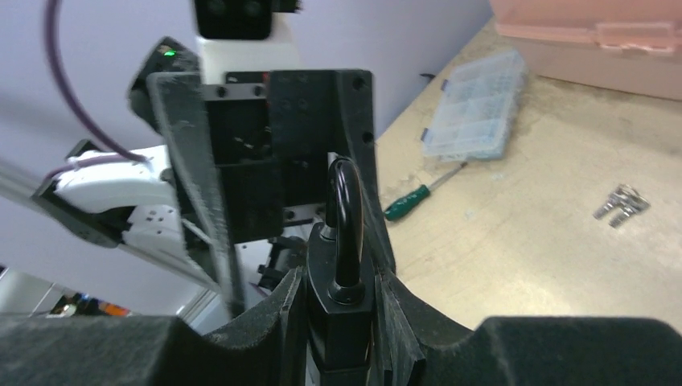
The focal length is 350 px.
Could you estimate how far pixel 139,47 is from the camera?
~597 mm
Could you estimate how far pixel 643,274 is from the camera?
~333 mm
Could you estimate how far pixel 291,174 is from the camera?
~209 mm
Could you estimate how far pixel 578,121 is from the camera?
~469 mm
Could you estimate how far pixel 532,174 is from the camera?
~474 mm
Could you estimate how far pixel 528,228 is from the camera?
~437 mm
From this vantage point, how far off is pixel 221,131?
~183 mm
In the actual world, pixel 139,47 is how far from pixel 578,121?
~702 mm
